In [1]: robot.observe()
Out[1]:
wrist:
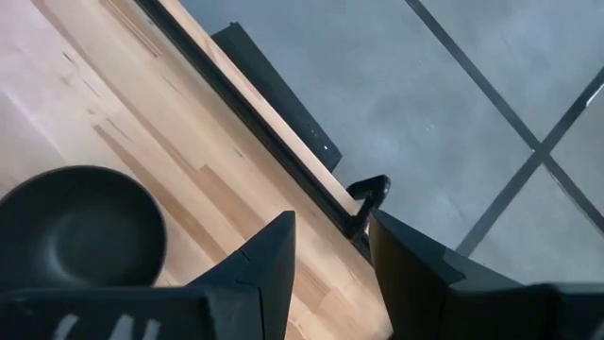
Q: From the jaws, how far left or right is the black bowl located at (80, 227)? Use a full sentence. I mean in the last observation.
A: The lateral offset of the black bowl located at (80, 227) from the gripper fingertips is 25.4 cm to the left.
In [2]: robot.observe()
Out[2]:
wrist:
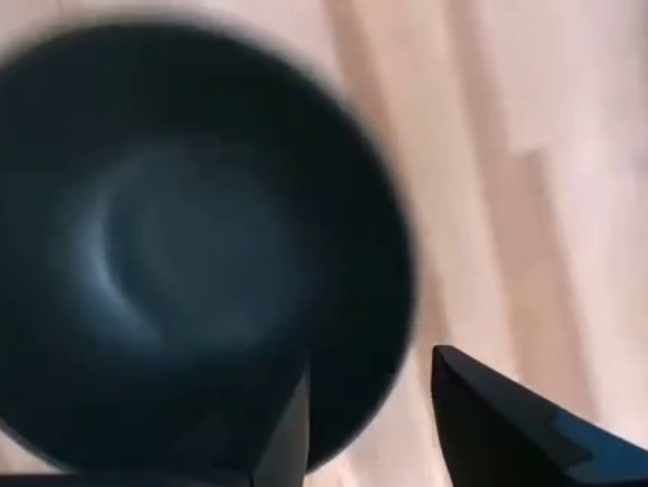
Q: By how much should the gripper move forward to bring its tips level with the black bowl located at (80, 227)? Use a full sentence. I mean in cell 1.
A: The along-axis distance from the fingertips to the black bowl located at (80, 227) works out to 18.7 cm.
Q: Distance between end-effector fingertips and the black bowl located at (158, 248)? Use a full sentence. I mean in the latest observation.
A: The gap between the jaw tips and the black bowl located at (158, 248) is about 12.8 cm.
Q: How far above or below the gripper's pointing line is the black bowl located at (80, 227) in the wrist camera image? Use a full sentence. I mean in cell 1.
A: On the wrist cam picture, the black bowl located at (80, 227) is away from where the fingers aim, vertically, by 11.5 cm down.
